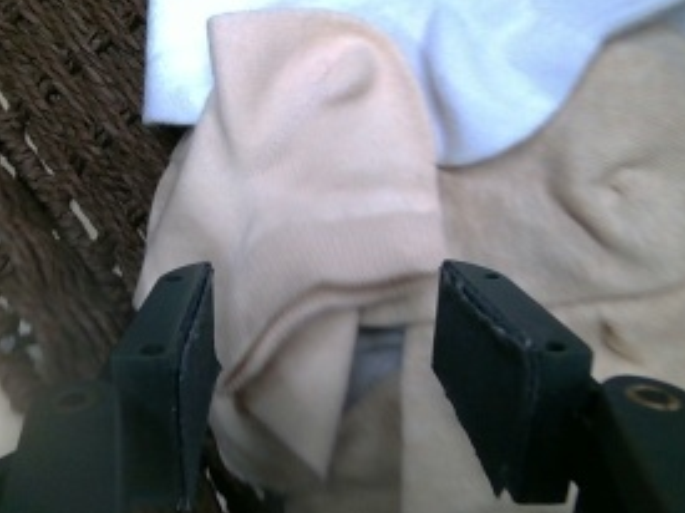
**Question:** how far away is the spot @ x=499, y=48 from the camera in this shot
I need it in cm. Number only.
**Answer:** 14.2

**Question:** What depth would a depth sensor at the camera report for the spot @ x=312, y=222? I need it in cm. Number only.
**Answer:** 12.9

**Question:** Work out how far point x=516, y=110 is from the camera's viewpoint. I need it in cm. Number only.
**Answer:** 13.9

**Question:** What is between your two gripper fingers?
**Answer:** A folded piece of soft, ribbed fabric is between my gripper fingers.

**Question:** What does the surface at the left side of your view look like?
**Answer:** A dark brown woven surface

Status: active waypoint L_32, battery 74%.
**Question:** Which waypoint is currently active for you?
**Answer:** The active waypoint is L_32.

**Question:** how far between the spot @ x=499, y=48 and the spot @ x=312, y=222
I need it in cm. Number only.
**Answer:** 6.5

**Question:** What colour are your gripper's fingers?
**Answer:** My gripper's fingers are black.

